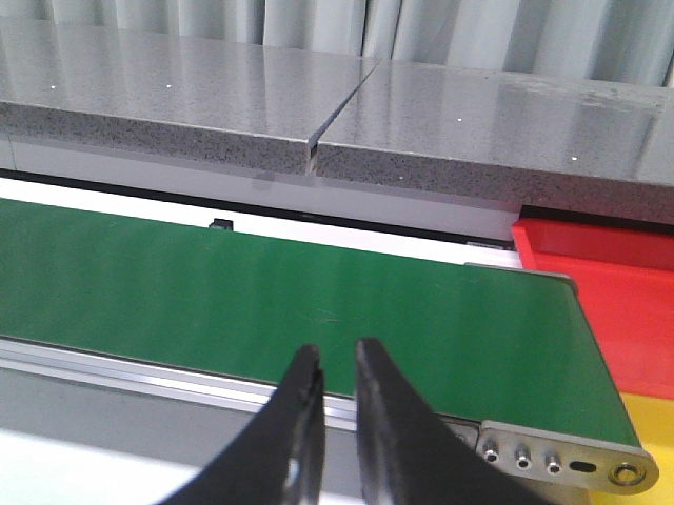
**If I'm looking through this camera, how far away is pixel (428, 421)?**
0.080 m

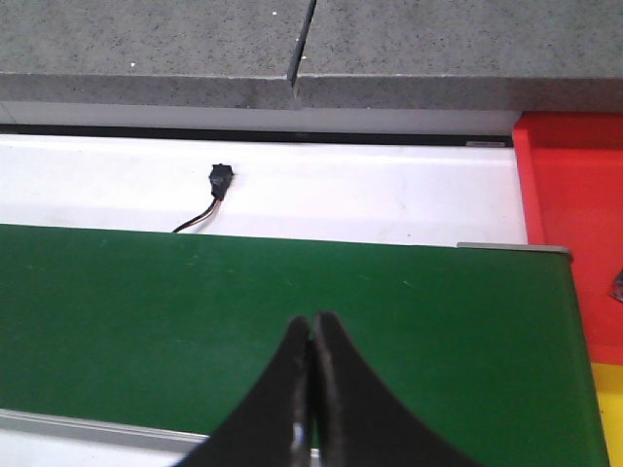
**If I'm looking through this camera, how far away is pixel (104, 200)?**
0.519 m

